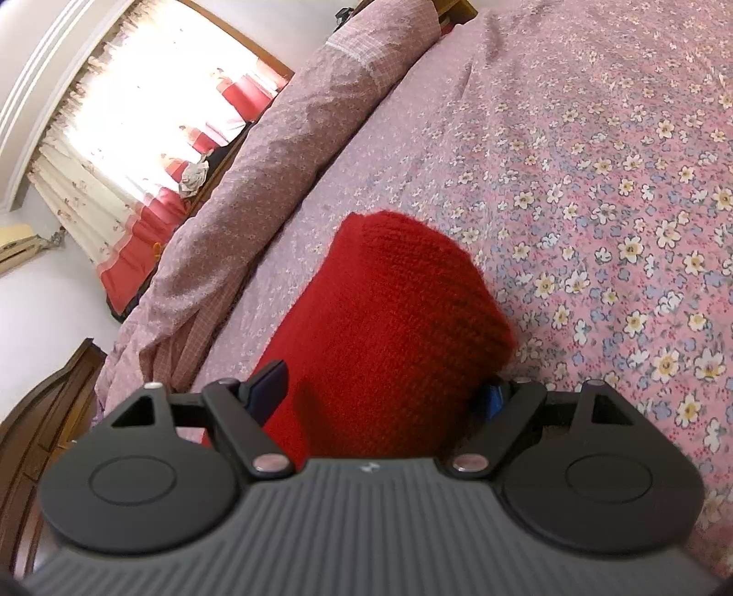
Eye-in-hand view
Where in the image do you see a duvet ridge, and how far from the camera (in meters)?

[274, 160], 0.58 m

